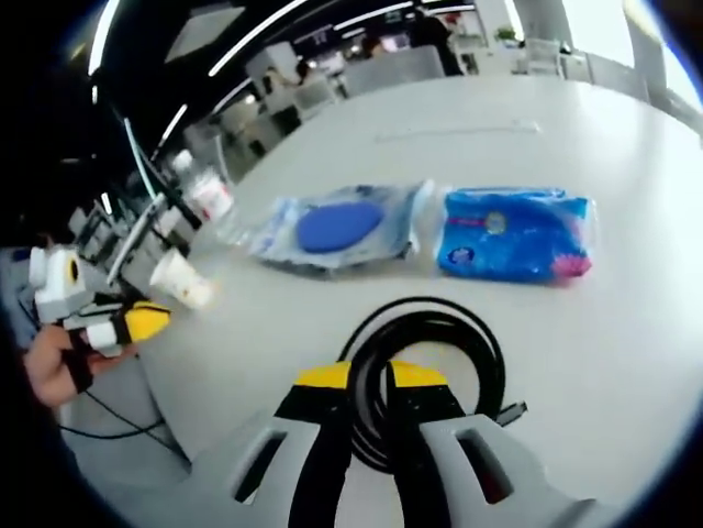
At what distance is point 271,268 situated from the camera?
0.259 metres

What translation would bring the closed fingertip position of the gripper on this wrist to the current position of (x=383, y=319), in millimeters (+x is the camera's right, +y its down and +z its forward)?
(4, -10, 41)

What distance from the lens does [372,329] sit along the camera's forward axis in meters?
0.166

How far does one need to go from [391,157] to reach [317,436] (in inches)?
13.58

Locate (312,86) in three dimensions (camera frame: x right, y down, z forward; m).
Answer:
(-0.574, -1.933, 2.063)

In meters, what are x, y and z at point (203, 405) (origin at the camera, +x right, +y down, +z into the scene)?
(-0.170, 0.157, 0.166)

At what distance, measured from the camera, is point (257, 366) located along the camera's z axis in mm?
178

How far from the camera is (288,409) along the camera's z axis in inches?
2.43

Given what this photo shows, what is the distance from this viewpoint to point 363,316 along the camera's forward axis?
0.577ft

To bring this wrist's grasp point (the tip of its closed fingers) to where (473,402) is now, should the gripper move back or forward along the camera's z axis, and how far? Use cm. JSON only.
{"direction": "back", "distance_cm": 2.1}

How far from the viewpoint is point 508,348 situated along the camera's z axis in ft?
0.389

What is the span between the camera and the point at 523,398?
0.308 ft

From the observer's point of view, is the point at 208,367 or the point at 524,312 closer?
the point at 524,312

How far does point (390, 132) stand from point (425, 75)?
0.656 m

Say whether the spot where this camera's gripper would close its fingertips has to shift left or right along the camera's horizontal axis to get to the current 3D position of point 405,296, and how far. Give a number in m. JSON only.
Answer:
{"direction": "right", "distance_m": 0.021}

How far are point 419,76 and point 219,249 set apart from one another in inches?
38.47

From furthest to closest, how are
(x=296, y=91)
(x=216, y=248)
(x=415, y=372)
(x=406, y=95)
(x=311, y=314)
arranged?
(x=296, y=91)
(x=406, y=95)
(x=216, y=248)
(x=311, y=314)
(x=415, y=372)

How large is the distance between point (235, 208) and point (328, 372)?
311mm

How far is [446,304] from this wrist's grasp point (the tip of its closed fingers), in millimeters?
59

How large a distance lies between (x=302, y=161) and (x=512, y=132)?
418 mm

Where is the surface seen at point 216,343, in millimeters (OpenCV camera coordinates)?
(-168, 99, 216)

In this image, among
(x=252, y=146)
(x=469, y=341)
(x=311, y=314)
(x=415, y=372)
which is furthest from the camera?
(x=252, y=146)

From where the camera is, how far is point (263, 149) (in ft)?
11.237

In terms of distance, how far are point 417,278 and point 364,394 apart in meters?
0.096

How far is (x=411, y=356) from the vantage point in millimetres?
141

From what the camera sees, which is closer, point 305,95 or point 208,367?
point 208,367

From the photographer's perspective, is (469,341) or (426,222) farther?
(426,222)
